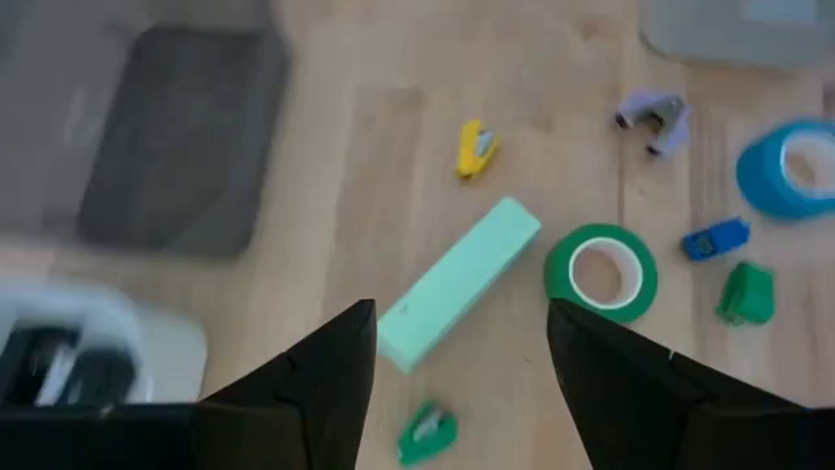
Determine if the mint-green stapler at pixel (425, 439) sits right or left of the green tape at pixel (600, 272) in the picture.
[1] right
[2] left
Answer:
2
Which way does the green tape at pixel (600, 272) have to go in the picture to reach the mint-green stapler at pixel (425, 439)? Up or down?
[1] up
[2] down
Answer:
2
